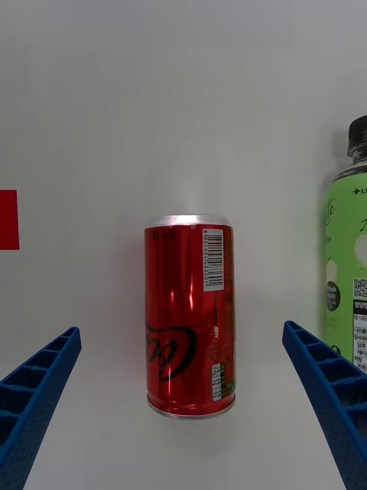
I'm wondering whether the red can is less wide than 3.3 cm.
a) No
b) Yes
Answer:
a
